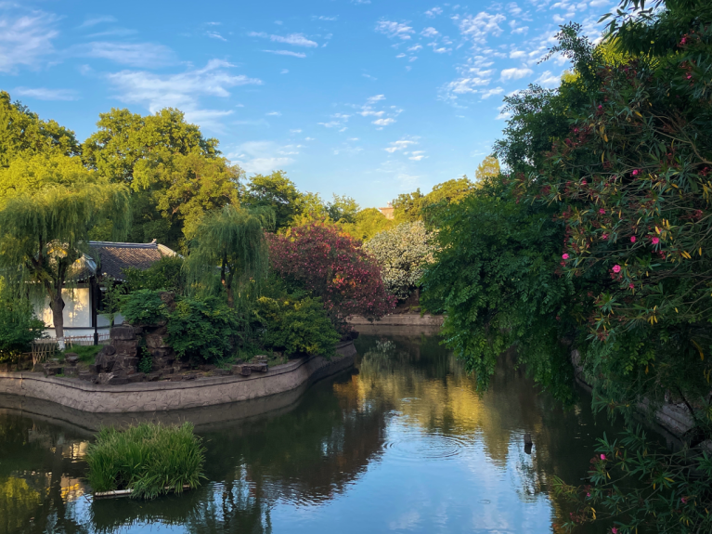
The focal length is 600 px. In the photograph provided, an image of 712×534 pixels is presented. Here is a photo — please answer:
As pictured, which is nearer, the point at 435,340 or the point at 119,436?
the point at 119,436

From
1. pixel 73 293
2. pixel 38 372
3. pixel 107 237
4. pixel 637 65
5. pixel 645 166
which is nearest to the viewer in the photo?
pixel 645 166

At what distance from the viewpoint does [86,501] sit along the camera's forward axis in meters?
12.9

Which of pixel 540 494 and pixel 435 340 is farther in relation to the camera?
pixel 435 340

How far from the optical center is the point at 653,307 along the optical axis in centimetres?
594

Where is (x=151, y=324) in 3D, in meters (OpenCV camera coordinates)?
(-7.14, 2.01, 20.70)

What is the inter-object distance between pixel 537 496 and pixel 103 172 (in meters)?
42.8

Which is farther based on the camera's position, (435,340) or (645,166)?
(435,340)

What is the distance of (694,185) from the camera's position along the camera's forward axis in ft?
19.0

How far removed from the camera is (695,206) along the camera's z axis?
6.25 m

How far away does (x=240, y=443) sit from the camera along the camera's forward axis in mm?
17459

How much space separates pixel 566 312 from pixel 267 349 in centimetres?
1624

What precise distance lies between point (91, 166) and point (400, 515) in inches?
1777

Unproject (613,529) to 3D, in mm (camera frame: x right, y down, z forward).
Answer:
(2976, 3045, 7095)

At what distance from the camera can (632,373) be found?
8.90m

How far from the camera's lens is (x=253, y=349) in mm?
23858

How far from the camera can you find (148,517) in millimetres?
12209

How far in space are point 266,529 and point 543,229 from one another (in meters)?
7.74

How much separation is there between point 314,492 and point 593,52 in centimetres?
1122

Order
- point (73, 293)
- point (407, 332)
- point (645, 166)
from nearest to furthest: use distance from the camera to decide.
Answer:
point (645, 166) < point (73, 293) < point (407, 332)

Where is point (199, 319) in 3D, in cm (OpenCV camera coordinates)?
(-559, 185, 2116)

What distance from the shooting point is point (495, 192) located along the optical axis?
13979 mm

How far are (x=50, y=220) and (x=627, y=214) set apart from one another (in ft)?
69.2
